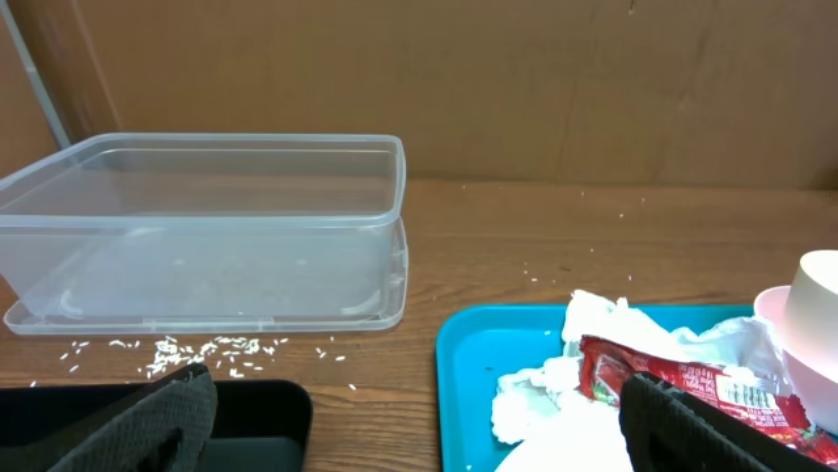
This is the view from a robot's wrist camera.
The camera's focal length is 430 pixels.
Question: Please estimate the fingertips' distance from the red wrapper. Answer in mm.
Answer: 282 mm

